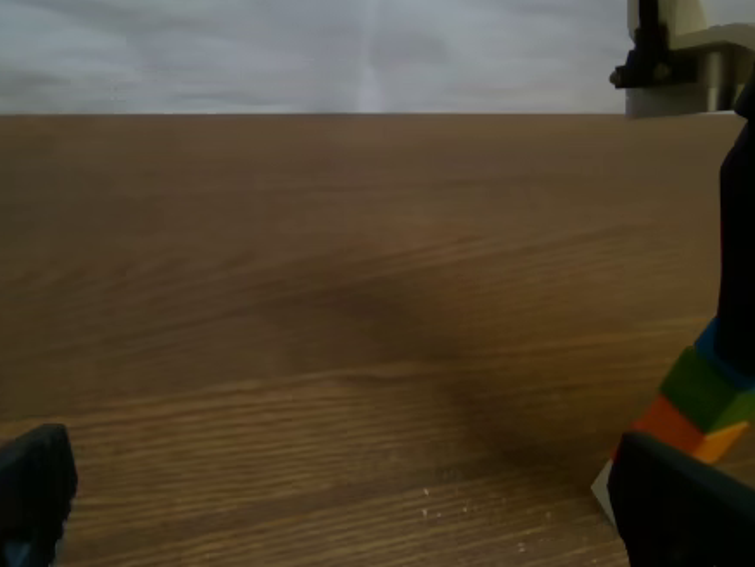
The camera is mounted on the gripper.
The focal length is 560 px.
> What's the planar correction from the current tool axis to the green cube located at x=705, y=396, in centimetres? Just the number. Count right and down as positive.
[+14.8, +8.2]
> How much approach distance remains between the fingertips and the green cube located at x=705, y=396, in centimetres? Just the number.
12.2
